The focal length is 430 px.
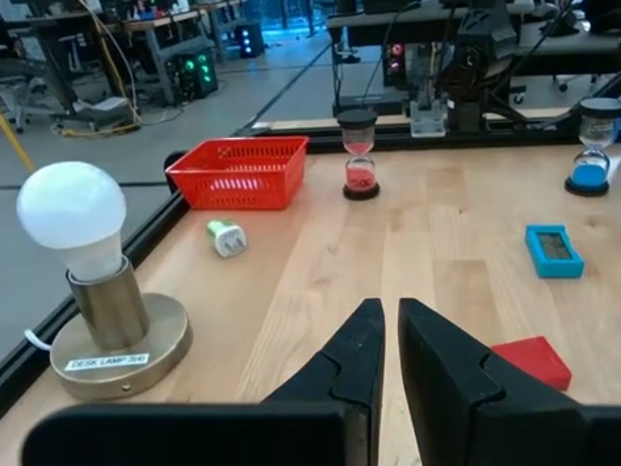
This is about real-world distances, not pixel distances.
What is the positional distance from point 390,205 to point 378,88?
2963 millimetres

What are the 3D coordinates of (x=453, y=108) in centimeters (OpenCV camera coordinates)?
(21.2, -18.4, 61.3)

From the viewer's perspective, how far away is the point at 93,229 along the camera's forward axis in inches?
10.78

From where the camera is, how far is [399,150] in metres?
0.635

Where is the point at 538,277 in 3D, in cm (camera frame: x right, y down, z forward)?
(19.8, 3.9, 35.1)

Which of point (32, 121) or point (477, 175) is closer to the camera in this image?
point (477, 175)

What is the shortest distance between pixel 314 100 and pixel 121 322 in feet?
11.462

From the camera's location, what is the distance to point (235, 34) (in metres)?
5.207

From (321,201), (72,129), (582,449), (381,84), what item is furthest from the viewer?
(72,129)

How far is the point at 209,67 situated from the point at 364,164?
13.731 feet

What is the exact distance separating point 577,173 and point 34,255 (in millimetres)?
2427

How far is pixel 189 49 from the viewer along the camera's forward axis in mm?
4181

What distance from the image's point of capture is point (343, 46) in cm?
108.4

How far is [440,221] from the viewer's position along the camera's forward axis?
45.2 centimetres

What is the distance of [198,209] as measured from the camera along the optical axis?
552 millimetres

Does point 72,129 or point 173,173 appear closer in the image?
point 173,173

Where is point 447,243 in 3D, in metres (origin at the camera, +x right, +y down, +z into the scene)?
(0.136, 0.010, 0.414)

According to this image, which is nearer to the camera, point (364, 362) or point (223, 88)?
point (364, 362)

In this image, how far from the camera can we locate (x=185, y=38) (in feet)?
15.097

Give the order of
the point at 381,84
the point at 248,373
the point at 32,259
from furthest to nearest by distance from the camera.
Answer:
the point at 381,84 → the point at 32,259 → the point at 248,373

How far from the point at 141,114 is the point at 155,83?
0.333 meters

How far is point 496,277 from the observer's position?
360 mm

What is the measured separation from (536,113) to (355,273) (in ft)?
1.642
